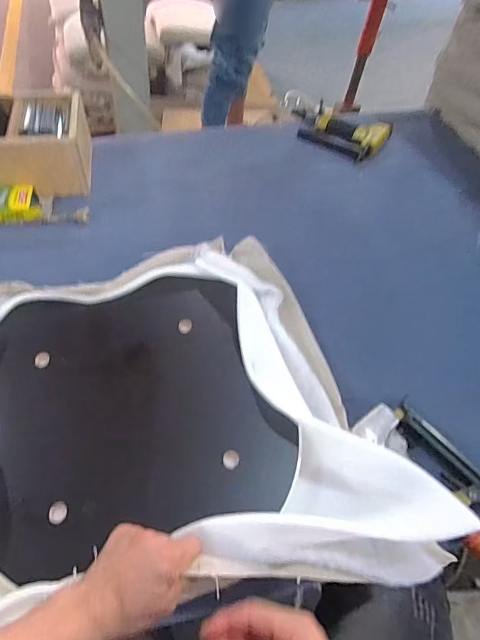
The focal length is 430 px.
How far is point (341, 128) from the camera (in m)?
1.058
